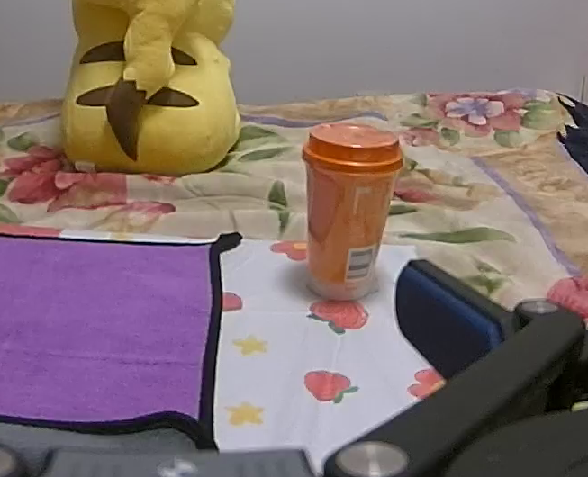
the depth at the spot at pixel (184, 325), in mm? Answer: About 491 millimetres
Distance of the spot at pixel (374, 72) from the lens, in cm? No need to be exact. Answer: About 183 centimetres
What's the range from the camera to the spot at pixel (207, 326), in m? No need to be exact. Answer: About 0.49 metres
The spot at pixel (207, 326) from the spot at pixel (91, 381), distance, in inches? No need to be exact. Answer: About 4 inches
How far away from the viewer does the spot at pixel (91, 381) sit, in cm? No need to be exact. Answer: About 42 centimetres
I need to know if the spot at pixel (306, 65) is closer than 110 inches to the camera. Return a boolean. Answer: True
